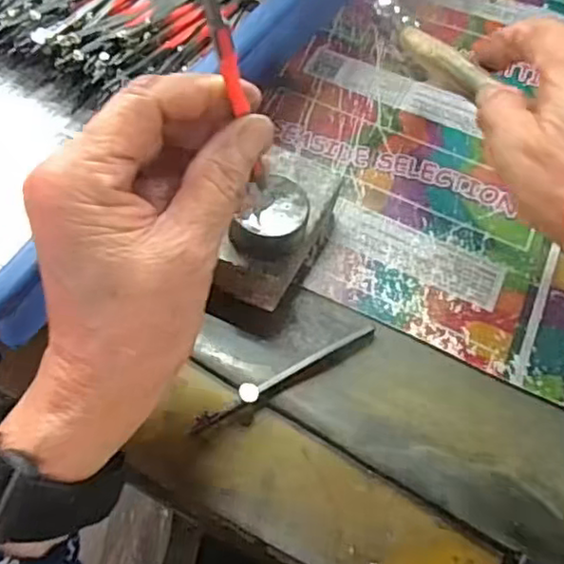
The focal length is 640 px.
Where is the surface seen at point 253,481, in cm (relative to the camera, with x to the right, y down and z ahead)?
(-1.4, 8.4, 29.1)

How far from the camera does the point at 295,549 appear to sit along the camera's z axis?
27.8 centimetres

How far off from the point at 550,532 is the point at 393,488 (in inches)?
2.38

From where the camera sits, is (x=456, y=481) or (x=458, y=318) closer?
(x=456, y=481)

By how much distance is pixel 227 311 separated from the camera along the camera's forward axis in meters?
0.33

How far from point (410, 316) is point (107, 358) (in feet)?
0.62

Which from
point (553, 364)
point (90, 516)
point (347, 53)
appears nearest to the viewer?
point (90, 516)

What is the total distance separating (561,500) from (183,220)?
20.7cm

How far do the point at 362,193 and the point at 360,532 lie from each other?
0.581ft

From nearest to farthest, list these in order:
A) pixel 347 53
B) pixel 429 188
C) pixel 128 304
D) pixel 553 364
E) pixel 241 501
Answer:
pixel 128 304 → pixel 241 501 → pixel 553 364 → pixel 429 188 → pixel 347 53

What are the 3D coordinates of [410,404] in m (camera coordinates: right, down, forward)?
(0.055, 0.053, 0.318)

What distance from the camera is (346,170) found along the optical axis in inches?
15.12

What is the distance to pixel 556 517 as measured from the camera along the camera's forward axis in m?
0.30

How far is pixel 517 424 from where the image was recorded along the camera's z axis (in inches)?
12.61

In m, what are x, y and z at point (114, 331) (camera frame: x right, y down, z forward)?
(-0.051, 0.015, 0.192)

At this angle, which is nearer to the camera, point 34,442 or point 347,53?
point 34,442

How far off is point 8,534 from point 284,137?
10.52 inches

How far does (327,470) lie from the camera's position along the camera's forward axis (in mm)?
297

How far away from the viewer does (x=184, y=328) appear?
20.8 centimetres

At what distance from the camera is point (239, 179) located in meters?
0.21

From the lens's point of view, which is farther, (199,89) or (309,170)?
(309,170)

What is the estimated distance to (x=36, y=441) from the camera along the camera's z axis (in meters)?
0.20

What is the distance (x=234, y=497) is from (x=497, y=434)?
12.0 cm
